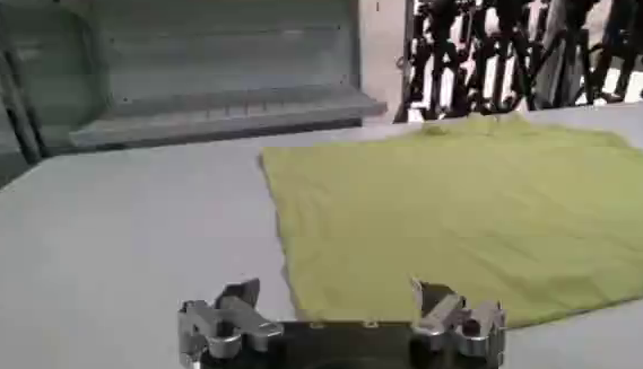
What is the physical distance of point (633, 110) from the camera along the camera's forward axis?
74.3 cm

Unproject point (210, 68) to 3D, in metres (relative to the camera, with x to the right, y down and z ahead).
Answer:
(-0.399, -0.417, 1.342)

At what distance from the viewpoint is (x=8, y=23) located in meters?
0.822

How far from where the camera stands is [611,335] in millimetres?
236

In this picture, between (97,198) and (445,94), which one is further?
(445,94)

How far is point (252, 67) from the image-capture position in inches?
54.00

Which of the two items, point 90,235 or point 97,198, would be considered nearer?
point 90,235

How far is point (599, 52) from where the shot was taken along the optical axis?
1439 mm

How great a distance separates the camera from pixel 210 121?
1.071 m

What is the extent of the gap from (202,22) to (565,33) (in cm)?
130.4

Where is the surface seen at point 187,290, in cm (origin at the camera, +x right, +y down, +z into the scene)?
(-10.5, 8.3, 28.6)

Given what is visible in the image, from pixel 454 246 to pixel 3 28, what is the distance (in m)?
1.019

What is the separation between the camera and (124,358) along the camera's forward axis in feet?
0.746

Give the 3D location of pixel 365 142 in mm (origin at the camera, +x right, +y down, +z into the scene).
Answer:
(71, -67, 608)

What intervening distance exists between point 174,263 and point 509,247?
11.50 inches

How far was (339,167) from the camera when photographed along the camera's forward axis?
0.512m

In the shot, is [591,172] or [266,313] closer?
[266,313]

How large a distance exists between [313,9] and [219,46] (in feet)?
1.178

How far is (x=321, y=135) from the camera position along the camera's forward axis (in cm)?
65.3

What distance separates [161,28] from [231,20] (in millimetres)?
237

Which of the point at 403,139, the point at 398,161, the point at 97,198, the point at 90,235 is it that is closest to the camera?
the point at 90,235

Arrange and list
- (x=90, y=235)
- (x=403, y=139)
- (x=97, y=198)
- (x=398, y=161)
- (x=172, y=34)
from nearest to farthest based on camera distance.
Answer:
(x=90, y=235) → (x=97, y=198) → (x=398, y=161) → (x=403, y=139) → (x=172, y=34)

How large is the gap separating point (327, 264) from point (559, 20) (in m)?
1.624
